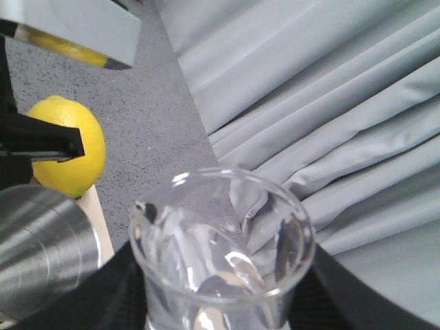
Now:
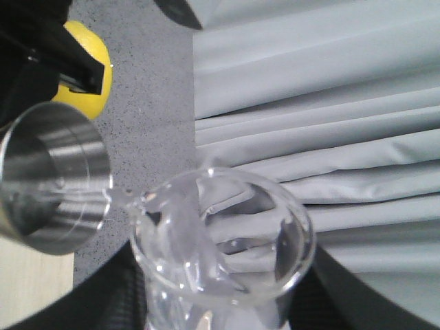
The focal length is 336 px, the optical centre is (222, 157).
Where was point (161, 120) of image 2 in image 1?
[174, 149]
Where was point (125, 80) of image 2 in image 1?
[126, 127]
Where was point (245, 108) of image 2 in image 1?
[249, 106]
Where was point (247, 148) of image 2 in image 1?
[264, 144]
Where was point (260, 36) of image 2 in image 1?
[239, 34]
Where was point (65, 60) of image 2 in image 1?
[35, 140]
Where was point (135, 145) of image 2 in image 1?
[156, 181]
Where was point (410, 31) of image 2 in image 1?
out of view
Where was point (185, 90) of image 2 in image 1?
[188, 112]
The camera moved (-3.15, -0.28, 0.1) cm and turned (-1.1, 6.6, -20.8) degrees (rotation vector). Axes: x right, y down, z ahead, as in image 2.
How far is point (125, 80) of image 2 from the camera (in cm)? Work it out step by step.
Match in image 1: (126, 127)
Lens distortion: small
With the camera's turn undone = (126, 127) rotated by (1.1, -6.6, 20.8) degrees = (102, 79)
Shift in x = 102 - 125 = -23 px
Pixels from centre = 102 - 222 = -120 px
Depth = (focal length * move right - pixels from centre * move ahead) / shift = (336 * (-3.15) - (-120) * 0.1) / (-23) = (-1058.4 - (-12)) / (-23) = -1046.4 / (-23) = 45.5 cm
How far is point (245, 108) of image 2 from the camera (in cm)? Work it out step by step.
Match in image 1: (249, 106)
Lens distortion: small
With the camera's turn undone = (249, 106) rotated by (1.1, -6.6, 20.8) degrees = (229, 106)
Shift in x = 229 - 245 = -16 px
Pixels from centre = 229 - 222 = 7 px
Depth = (focal length * move right - pixels from centre * move ahead) / shift = (336 * (-3.15) - 7 * 0.1) / (-16) = (-1058.4 - 0.7) / (-16) = -1059.1 / (-16) = 66.2 cm
